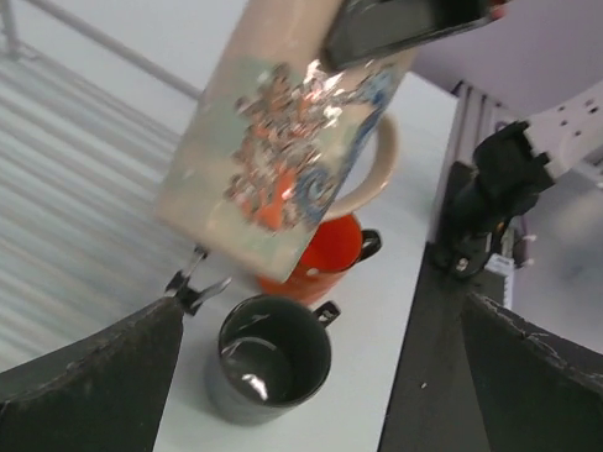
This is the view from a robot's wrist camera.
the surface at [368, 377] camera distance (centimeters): 47.5
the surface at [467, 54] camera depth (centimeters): 79.2
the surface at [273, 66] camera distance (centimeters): 21.5
